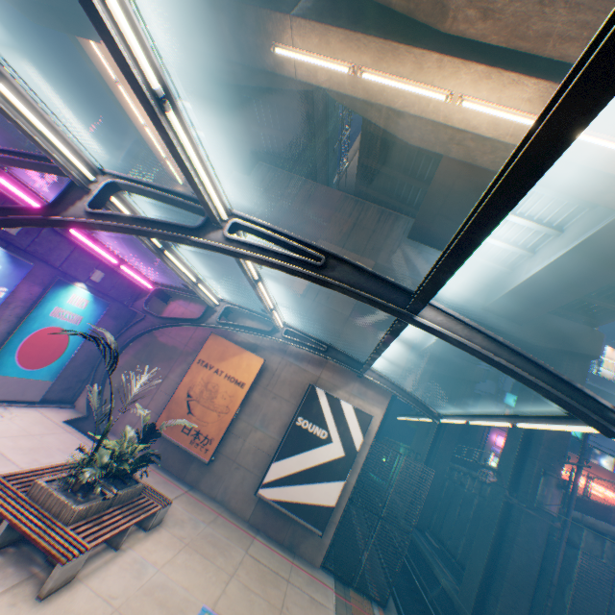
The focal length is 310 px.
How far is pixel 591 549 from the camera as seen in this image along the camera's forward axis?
13070mm

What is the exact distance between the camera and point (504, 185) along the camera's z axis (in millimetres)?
2133

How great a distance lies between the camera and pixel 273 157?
54.3 ft

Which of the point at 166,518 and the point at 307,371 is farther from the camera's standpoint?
the point at 307,371

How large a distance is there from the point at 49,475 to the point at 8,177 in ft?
23.2

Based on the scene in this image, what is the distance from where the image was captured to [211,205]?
199 inches

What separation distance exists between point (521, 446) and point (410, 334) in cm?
960

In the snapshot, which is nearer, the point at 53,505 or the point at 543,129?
the point at 543,129

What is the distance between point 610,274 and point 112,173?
1581 centimetres

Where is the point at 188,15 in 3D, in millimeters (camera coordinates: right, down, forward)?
(-3277, -8054, 8492)

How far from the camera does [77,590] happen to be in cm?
560

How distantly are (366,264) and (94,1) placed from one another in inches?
514

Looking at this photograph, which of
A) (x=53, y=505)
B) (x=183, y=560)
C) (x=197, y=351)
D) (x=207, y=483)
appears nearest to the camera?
(x=53, y=505)

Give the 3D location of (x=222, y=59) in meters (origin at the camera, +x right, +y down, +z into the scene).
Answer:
(-2.79, -8.14, 10.08)

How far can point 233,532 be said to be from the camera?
10.2 m

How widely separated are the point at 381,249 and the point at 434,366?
63.1 ft

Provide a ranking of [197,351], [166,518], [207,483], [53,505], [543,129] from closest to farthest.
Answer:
[543,129], [53,505], [166,518], [207,483], [197,351]

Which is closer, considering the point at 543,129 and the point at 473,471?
the point at 543,129

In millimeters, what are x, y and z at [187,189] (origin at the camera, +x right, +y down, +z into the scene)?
(-8341, -8207, 21438)

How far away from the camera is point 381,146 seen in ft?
43.1

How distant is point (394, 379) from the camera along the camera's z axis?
12.9m

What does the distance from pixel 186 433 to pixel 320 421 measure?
5199 millimetres

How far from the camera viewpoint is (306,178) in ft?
57.5
